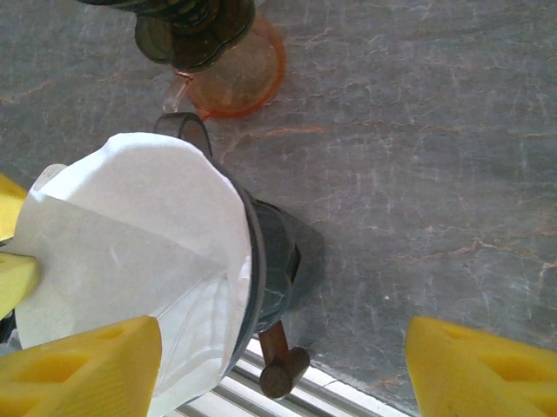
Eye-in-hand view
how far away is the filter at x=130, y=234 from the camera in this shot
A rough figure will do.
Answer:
15 cm
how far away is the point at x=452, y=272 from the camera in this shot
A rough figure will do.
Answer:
26 cm
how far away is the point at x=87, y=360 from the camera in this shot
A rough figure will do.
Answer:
7 cm
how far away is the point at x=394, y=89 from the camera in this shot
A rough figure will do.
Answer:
29 cm
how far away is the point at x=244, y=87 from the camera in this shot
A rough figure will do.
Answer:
33 cm
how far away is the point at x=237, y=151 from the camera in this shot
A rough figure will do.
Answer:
32 cm
